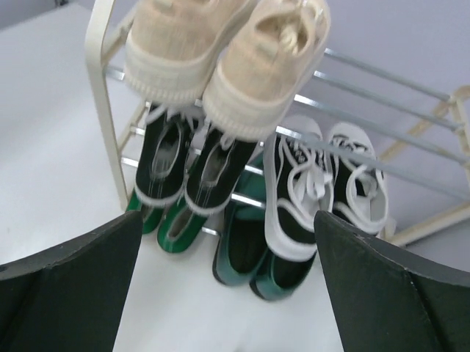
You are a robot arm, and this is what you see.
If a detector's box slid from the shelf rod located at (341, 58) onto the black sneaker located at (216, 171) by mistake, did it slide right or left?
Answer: Left
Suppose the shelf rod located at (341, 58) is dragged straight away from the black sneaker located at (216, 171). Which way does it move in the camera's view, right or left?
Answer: Right
